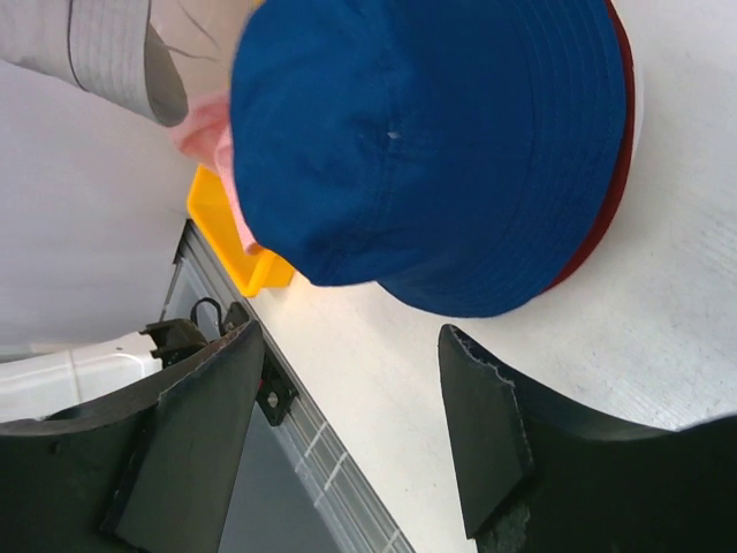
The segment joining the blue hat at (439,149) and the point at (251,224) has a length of 119 mm.
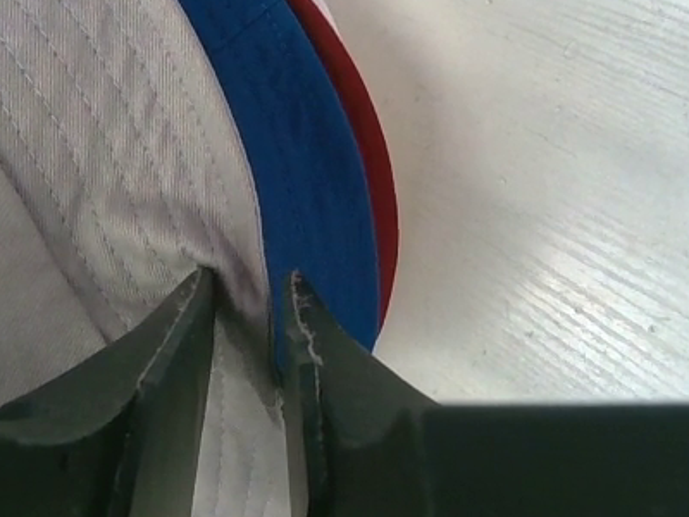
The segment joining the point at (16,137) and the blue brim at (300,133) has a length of 64 mm.
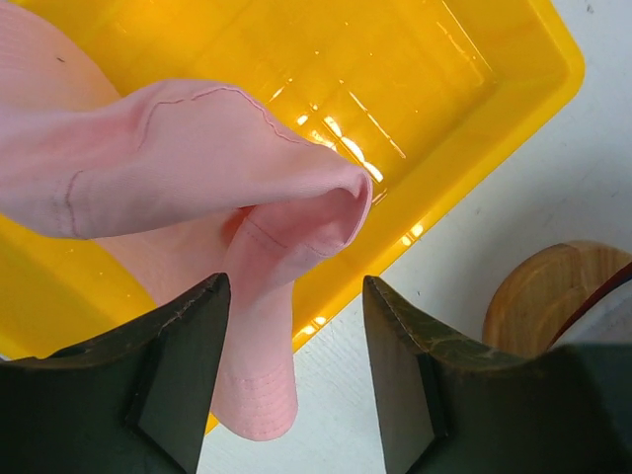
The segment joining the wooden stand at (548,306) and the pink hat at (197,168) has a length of 307 mm.
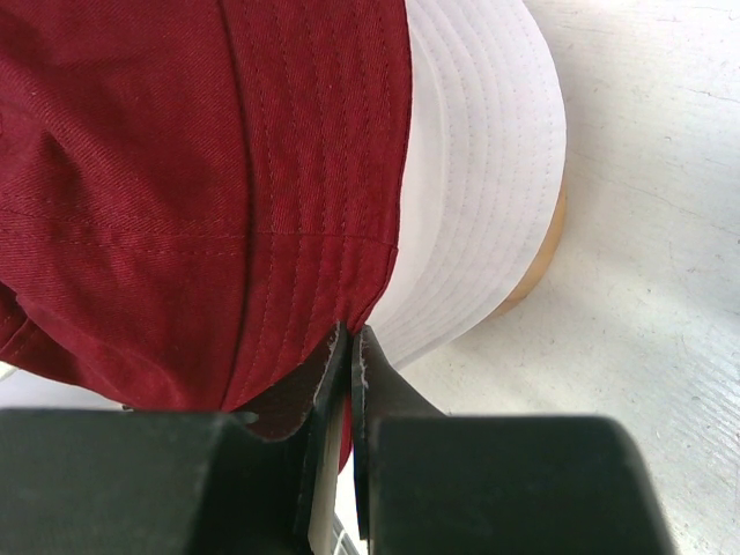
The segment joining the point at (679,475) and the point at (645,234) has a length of 113 mm.
